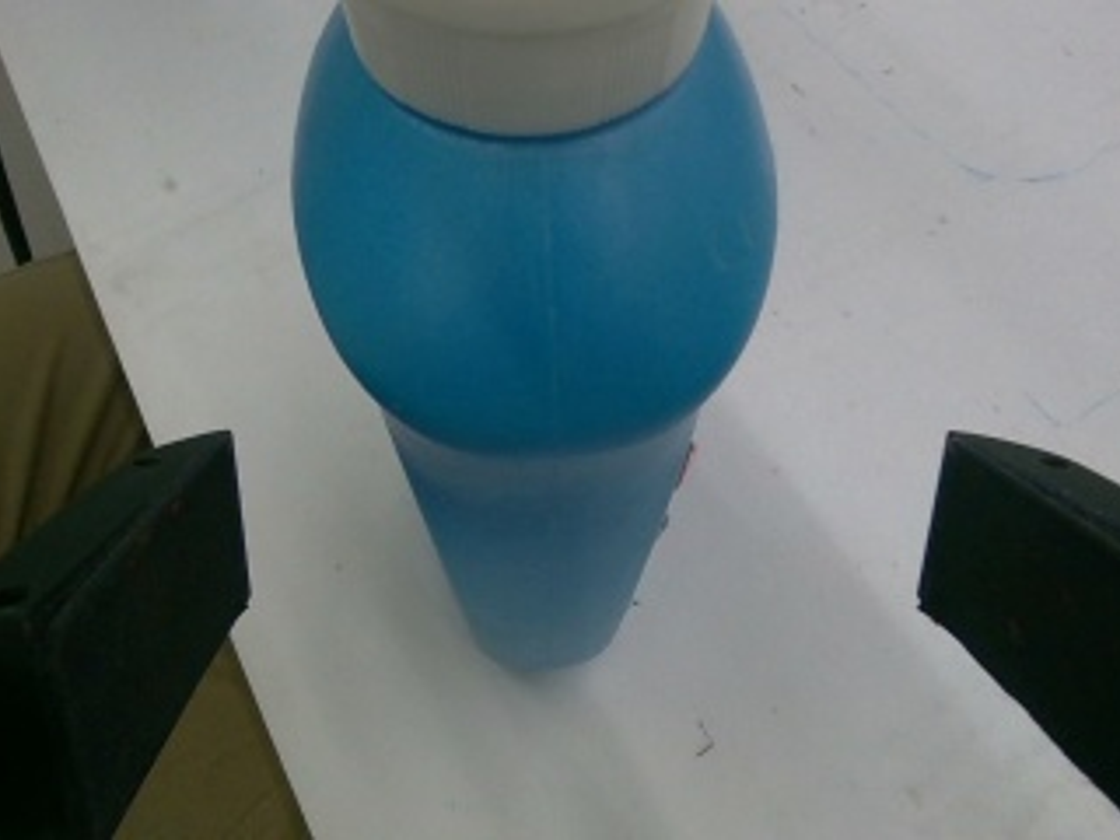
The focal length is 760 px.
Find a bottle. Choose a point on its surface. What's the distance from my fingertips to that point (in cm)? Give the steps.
Where the fingertips would meet: at (569, 463), depth ≈ 11.2 cm
Bottle: at (540, 299), depth ≈ 6.9 cm
Forward = object depth - fingertip depth = 6.9 - 11.2 = -4.3 cm
Right of the fingertips ≈ -0.6 cm
Down from the fingertips ≈ -1.7 cm
Total distance = √(forward² + right² + down²) = √((-4.3)² + (-0.6)² + (-1.7)²) = 4.7 cm
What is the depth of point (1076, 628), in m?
0.073
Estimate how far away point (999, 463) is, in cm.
8.3
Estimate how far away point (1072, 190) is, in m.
0.281
